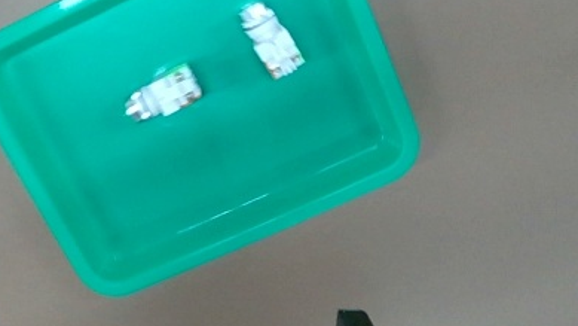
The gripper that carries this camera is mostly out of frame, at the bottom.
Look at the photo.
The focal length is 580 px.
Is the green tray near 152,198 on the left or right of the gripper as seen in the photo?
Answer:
Left, I think.
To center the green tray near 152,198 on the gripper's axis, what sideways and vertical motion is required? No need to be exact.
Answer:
Move 4 cm left and 6 cm down.
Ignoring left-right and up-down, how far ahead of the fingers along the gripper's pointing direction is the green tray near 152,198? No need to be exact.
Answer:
Roughly 39 cm.
